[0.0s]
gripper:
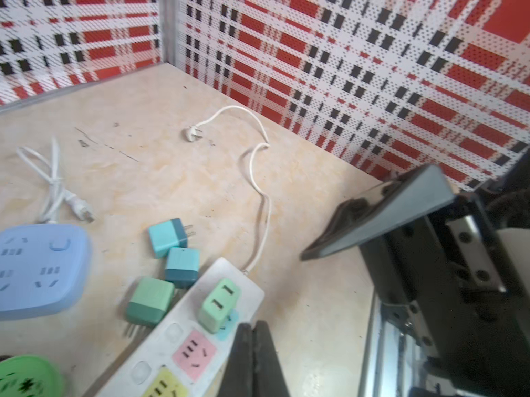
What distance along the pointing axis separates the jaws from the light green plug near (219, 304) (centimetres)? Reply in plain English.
Counting only the direction the gripper points, the light green plug near (219, 304) is ahead of the jaw tips by 10.8cm.

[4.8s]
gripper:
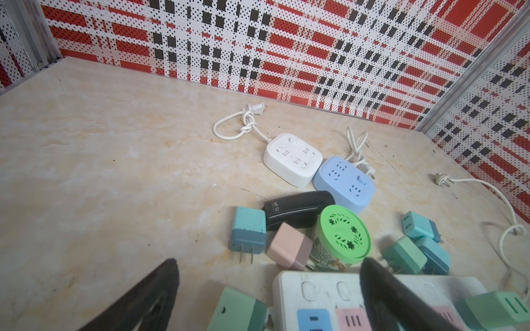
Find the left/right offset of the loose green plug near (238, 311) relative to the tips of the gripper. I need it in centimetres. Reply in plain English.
Taken left-right from the claw, the loose green plug near (238, 311) is located 2.6cm left.

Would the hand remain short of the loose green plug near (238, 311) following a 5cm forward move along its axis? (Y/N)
N

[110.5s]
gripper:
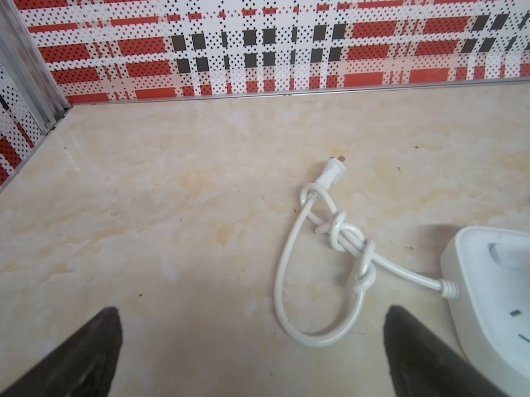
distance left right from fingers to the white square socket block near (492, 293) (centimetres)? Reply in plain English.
The arm's lateral step to align the jaws with the white square socket block near (492, 293) is 15.5cm right.

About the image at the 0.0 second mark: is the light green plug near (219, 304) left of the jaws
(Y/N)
Y

